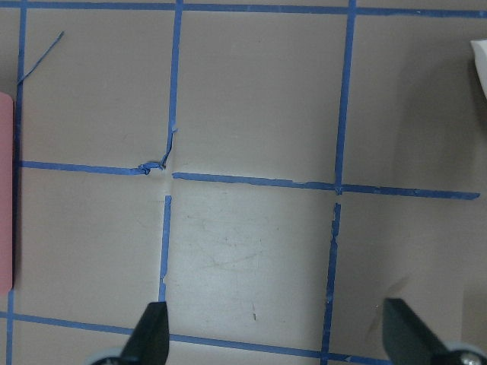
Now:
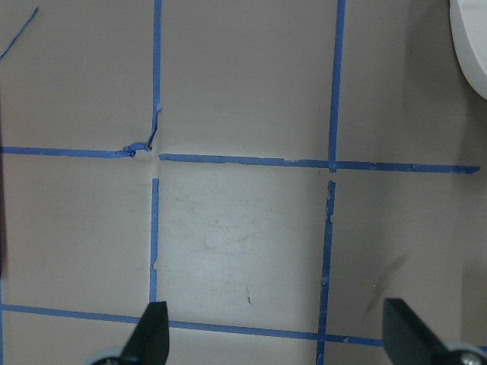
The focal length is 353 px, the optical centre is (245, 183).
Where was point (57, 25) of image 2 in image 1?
[80, 48]
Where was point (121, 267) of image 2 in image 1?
[131, 280]
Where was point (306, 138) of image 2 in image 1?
[313, 161]
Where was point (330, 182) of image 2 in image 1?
[336, 204]
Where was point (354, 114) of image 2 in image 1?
[360, 140]
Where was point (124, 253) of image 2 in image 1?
[135, 267]
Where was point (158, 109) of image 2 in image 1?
[173, 130]
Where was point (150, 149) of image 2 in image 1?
[164, 167]
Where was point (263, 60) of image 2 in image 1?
[274, 87]
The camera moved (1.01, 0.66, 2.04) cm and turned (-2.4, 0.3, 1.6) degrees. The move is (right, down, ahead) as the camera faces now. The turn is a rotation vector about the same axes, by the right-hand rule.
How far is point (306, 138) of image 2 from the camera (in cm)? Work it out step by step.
In image 1: (313, 161)
Lens distortion: small
With the camera's turn undone = (313, 161) rotated by (2.4, -0.3, -1.6) degrees = (310, 144)
Shift in y = 144 - 138 = 6 px, too small to triangulate
Estimated depth: about 46.6 cm
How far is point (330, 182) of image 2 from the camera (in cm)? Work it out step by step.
In image 1: (336, 204)
Lens distortion: small
With the camera's turn undone = (336, 204) rotated by (2.4, -0.3, -1.6) degrees = (334, 187)
Shift in y = 187 - 182 = 5 px, too small to triangulate
Estimated depth: about 46.8 cm
